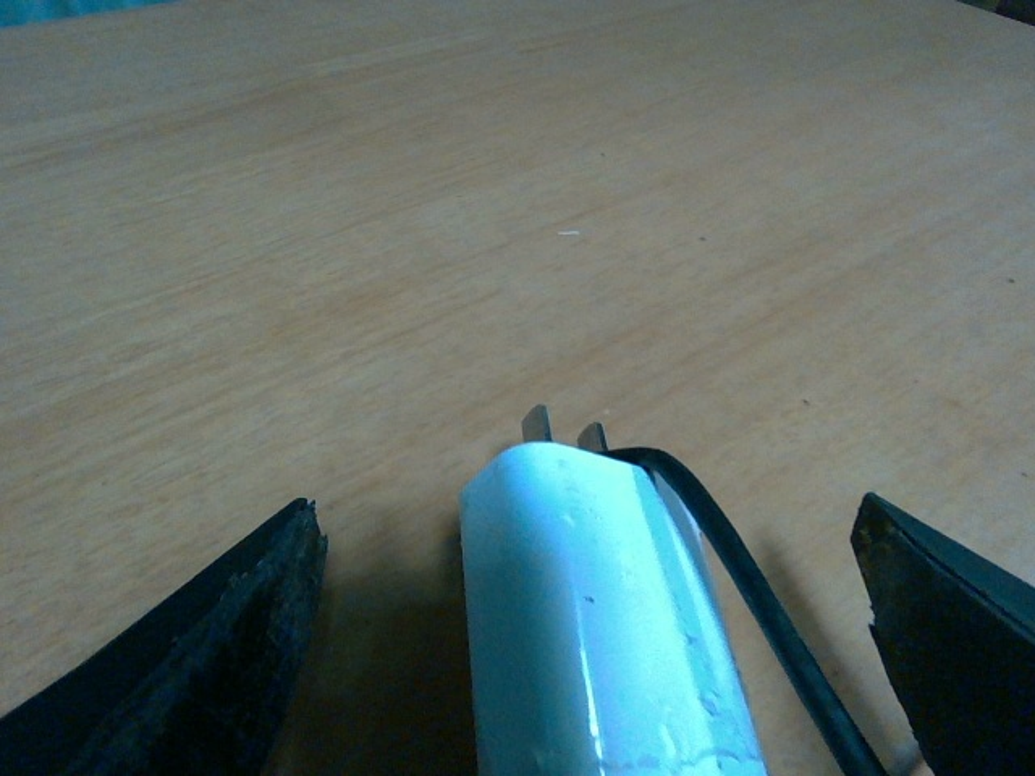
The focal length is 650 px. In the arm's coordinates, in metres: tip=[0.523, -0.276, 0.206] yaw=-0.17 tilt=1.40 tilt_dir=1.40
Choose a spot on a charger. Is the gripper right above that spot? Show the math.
Charger: pixel (591, 621)
Going straight down, the gripper lands at: (573, 533)
Gap right in the picture ≈ 0.000 m
Gap up in the picture ≈ -0.020 m
Picture right, in the arm's axes = (cos(yaw), sin(yaw)) = (cos(-0.17), sin(-0.17)) = (0.986, -0.169)
Picture up, in the arm's axes = (-sin(yaw), cos(yaw)) = (0.169, 0.986)
Move = gap right · picture right + gap up · picture up = 0.000 · (0.986, -0.169) + (-0.020) · (0.169, 0.986) = (-0.003, -0.020) m
Target = tip + move = (0.523, -0.276) + (-0.003, -0.020) = (0.520, -0.296) m
Length of the move = √((-0.003)² + (-0.020)²) = 0.02022 m
Lined up (within 0.02 m)? 0.02022 ≥ 0.02, so no
